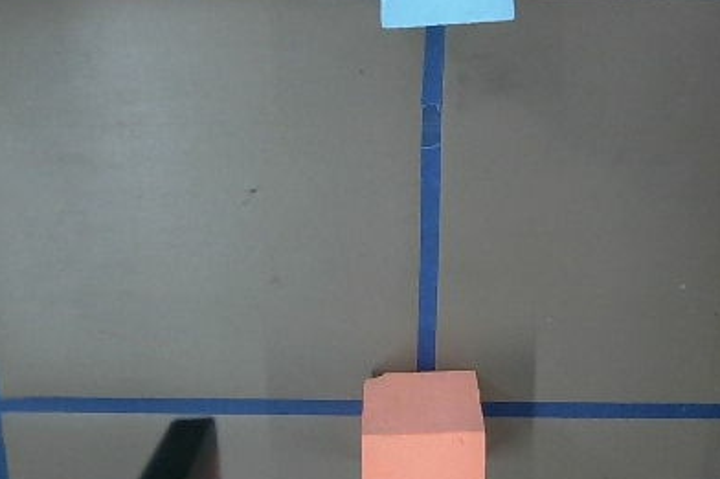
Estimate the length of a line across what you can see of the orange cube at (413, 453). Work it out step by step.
Real size ≈ 6.0 cm
Edges: (362, 453), (485, 453)
Apparent size = 485 − 362 = 123 px
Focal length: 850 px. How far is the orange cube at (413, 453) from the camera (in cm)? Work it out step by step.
Depth = focal length × real size ÷ apparent size = 850 × 6.0 ÷ 123 = 41.5 cm
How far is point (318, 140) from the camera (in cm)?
43.8
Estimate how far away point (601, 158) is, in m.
0.440
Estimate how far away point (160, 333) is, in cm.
46.6
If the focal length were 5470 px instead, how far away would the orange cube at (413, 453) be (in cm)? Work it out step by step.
Depth = focal length × real size ÷ apparent size = 5470 × 6.0 ÷ 123 = 266.8 cm
